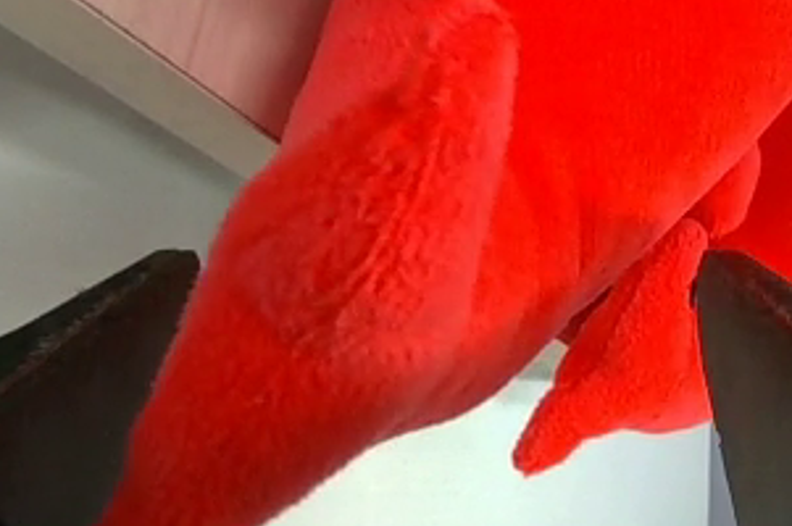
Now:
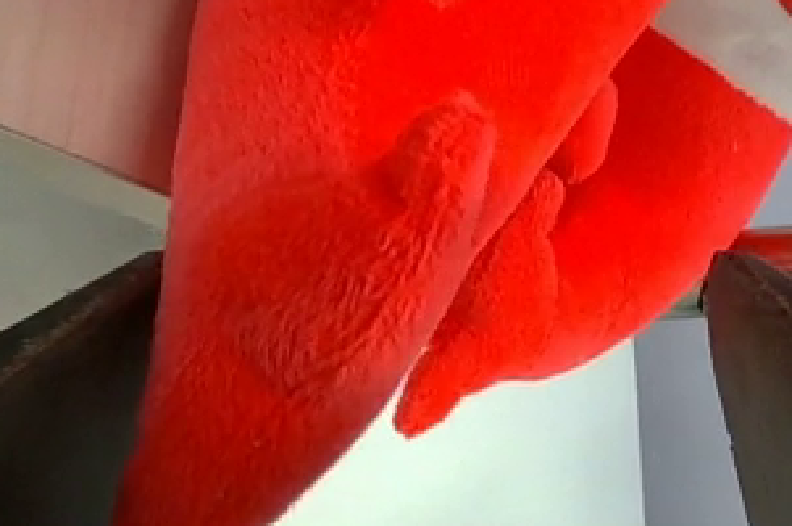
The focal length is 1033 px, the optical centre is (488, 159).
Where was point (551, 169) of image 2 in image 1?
[695, 217]
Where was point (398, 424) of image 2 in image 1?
[517, 460]
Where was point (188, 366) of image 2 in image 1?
moved
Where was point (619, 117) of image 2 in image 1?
[762, 176]
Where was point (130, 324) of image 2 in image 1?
on the gripper
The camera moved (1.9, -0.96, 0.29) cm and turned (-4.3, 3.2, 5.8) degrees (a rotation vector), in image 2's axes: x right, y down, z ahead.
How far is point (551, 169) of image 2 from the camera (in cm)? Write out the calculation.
Match in image 1: (695, 217)
Lens distortion: small
Corrected for the turn = (695, 217) rotated by (4.3, -3.2, -5.8) degrees = (636, 121)
Parallax in x = 636 - 551 = 85 px
Pixels from centre = 636 - 488 = 148 px
Depth = (focal length · move right - pixels from centre · move ahead) / parallax = (1033 · 1.9 - 148 · 0.29) / 85 = (1962.7 - 42.92) / 85 = 1919.78 / 85 = 22.6 cm
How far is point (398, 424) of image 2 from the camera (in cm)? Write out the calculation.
Match in image 1: (517, 460)
Lens distortion: small
Corrected for the turn = (517, 460) rotated by (4.3, -3.2, -5.8) degrees = (485, 376)
Parallax in x = 485 - 398 = 87 px
Pixels from centre = 485 - 488 = -3 px
Depth = (focal length · move right - pixels from centre · move ahead) / parallax = (1033 · 1.9 - (-3) · 0.29) / 87 = (1962.7 - (-0.87)) / 87 = 1963.57 / 87 = 22.6 cm
